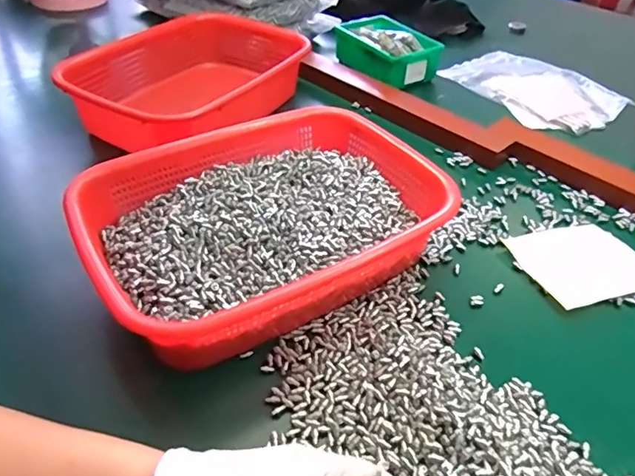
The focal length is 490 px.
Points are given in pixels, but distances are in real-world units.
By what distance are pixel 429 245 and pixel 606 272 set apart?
154 millimetres

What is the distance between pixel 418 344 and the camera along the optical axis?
0.376m

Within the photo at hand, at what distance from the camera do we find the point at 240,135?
18.78 inches

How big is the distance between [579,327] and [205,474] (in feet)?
1.020

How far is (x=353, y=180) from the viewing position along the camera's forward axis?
1.502ft

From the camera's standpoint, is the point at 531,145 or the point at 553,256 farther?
the point at 531,145

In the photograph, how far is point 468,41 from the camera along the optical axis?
88.2cm

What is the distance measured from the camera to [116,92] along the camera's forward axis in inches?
25.00

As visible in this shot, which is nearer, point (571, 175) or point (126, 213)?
point (126, 213)

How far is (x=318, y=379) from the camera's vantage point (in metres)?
0.351

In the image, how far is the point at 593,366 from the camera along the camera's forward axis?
373 mm

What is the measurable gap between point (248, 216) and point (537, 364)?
0.253 meters

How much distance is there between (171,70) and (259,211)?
37.9 centimetres

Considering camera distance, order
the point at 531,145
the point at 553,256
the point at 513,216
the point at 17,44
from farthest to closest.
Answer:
the point at 17,44
the point at 531,145
the point at 513,216
the point at 553,256

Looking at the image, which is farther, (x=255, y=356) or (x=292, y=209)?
(x=292, y=209)

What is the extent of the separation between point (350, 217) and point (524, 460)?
0.717 ft

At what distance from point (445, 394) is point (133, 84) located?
0.555m

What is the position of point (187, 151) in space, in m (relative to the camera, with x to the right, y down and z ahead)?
(-0.119, -0.079, 0.450)

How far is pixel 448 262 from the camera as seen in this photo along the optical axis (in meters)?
0.451

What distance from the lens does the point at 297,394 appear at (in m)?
0.341

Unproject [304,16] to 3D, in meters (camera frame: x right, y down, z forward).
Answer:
(-0.021, -0.365, 0.807)

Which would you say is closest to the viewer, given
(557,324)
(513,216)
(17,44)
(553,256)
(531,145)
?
(557,324)

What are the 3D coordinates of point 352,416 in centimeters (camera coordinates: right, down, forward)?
(2.3, 11.8, 33.1)
